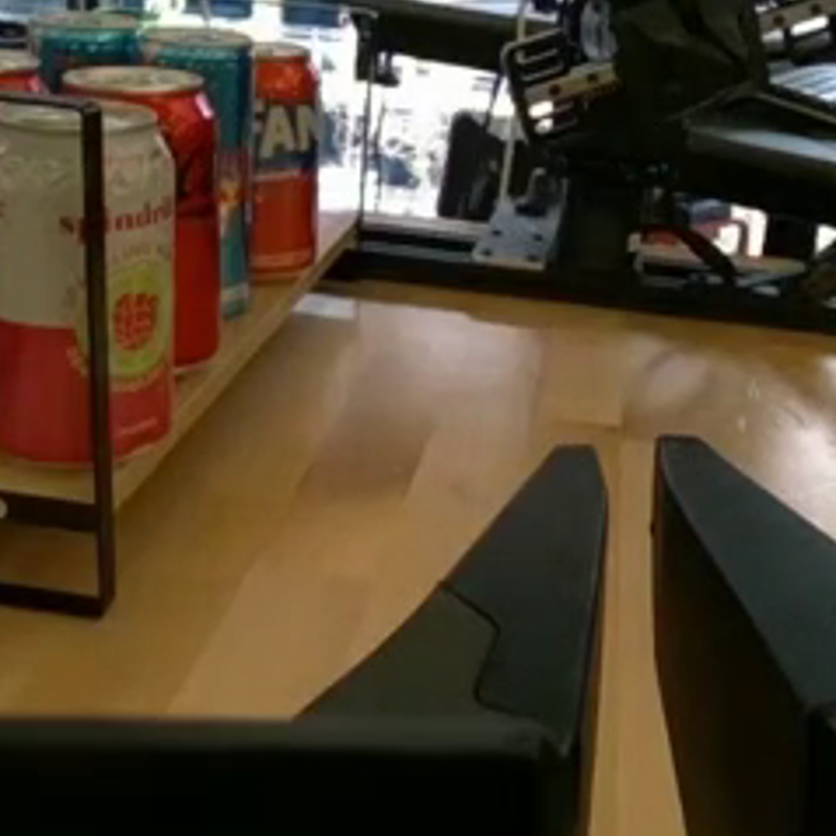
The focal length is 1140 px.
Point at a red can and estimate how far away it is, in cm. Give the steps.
Pixel: (288, 89)
Opposite edges: (285, 43), (285, 278)
Span in pixels = 278 - 43 = 235 px
Physical span ≈ 12.3 cm
Distance from the camera = focal length · physical span / span in pixels = 1140 · 12.3 / 235 = 59.7 cm
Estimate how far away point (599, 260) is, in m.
0.765
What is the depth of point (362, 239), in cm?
78.5
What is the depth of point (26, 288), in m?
0.365
